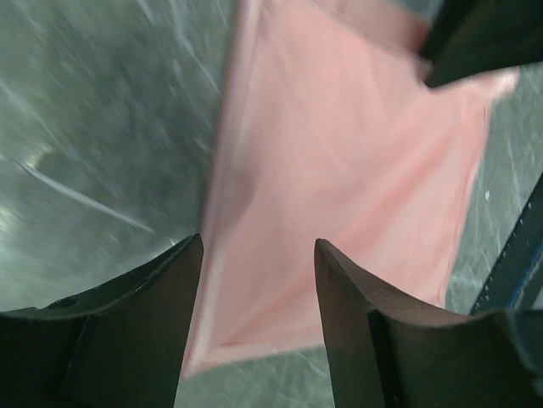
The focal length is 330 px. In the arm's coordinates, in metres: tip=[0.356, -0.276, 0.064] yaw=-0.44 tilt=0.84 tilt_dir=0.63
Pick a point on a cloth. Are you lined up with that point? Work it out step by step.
Cloth: at (339, 170)
Spot straight below the gripper: (219, 222)
Gap right in the image ≈ 0.086 m
Gap up in the image ≈ 0.028 m
Image right, in the arm's axes = (cos(yaw), sin(yaw)) = (cos(-0.44), sin(-0.44)) = (0.905, -0.426)
Image up, in the arm's axes = (-sin(yaw), cos(yaw)) = (0.426, 0.905)
Move = gap right × image right + gap up × image up = 0.086 × (0.905, -0.426) + 0.028 × (0.426, 0.905) = (0.090, -0.011) m
New position = tip + move = (0.356, -0.276) + (0.090, -0.011) = (0.446, -0.287) m
Length of the move = √(0.090² + (-0.011)²) = 0.091 m
Lined up (within 0.02 m)? 0.091 ≥ 0.02, so no
